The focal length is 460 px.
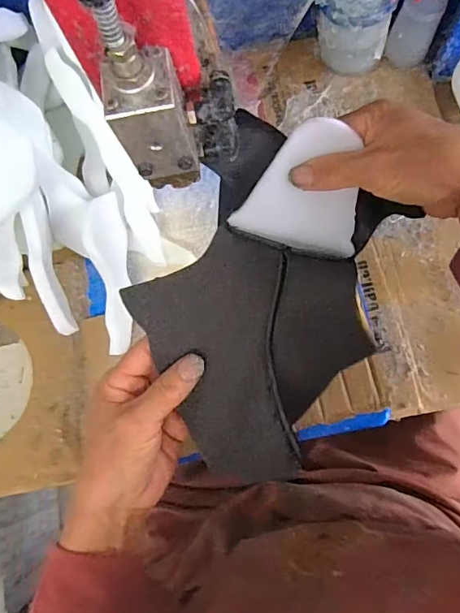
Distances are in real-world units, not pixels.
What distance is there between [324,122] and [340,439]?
398 mm

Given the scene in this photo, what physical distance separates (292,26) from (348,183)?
0.351 metres

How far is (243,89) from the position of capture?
570 mm

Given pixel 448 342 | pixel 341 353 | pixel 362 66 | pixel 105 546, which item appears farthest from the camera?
pixel 362 66

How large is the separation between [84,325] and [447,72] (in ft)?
1.712

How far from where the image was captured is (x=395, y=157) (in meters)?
0.274

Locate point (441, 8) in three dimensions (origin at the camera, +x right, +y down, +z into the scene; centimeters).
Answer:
(23.6, -33.3, 49.0)

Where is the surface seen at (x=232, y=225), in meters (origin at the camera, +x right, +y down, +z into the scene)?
(0.002, -0.060, 0.339)

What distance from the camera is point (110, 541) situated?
12.81 inches

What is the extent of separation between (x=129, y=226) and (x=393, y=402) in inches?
13.14

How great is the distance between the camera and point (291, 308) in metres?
0.334

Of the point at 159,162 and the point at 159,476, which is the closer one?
the point at 159,162

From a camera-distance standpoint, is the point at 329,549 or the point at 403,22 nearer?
the point at 329,549

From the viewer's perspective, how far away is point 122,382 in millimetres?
345

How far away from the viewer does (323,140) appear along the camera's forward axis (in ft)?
0.999

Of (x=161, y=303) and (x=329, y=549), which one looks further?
(x=329, y=549)

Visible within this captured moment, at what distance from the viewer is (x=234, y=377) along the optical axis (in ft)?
1.098

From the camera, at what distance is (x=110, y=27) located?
18.6cm

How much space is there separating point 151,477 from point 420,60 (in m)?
0.552

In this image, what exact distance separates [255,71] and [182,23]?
40.3cm

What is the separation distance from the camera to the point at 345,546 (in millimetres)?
389

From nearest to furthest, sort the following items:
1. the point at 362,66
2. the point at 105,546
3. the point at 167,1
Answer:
1. the point at 167,1
2. the point at 105,546
3. the point at 362,66

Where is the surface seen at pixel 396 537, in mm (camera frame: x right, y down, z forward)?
(134, 185, 376)
